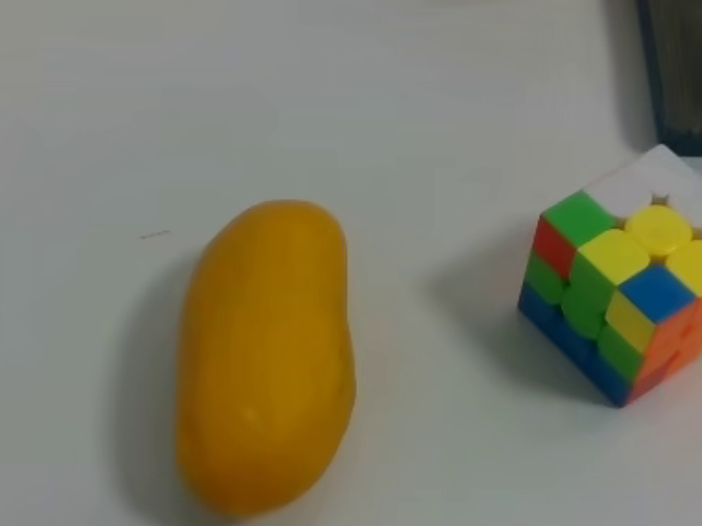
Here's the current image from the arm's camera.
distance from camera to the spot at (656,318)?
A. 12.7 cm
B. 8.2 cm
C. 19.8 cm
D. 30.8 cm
D. 30.8 cm
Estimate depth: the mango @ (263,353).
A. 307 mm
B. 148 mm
A. 307 mm
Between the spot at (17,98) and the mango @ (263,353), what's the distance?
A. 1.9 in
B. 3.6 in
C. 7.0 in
C. 7.0 in
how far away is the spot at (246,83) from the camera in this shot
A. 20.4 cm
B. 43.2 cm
B. 43.2 cm
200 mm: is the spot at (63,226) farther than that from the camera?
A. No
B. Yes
B. Yes
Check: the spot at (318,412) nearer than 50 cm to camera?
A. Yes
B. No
A. Yes
